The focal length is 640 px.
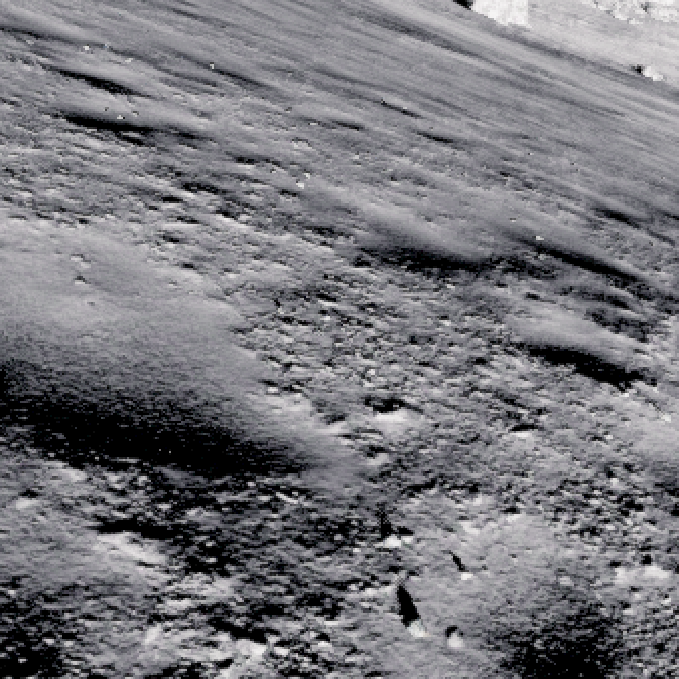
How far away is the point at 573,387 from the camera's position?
304cm

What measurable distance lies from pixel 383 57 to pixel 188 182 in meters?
9.52

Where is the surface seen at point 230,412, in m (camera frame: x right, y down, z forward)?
(-0.35, 0.25, 2.13)

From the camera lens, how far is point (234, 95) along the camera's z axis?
6.20 m

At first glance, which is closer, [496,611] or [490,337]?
[496,611]

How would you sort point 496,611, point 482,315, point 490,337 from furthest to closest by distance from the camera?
point 482,315
point 490,337
point 496,611

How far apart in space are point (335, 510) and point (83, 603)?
0.73 m

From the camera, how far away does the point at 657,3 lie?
59.8 metres

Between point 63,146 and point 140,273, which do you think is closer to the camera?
point 140,273

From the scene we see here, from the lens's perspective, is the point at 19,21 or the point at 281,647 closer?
the point at 281,647

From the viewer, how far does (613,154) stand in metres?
11.7

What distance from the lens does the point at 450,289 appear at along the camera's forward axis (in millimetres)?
3693

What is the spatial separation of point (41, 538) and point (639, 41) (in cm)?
5878

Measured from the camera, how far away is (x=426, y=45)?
1757 centimetres

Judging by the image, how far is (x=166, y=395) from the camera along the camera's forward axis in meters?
2.12

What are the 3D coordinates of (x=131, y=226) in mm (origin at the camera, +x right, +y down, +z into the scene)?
(-955, -490, 3179)

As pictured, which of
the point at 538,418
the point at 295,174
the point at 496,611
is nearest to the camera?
the point at 496,611

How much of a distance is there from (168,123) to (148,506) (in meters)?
3.78

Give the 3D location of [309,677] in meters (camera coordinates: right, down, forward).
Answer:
(-0.07, 0.76, 1.34)

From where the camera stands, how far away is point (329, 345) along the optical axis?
2723 millimetres

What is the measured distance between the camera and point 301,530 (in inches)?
68.3

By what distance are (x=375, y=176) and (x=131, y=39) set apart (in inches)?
125

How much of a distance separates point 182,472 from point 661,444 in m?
2.14
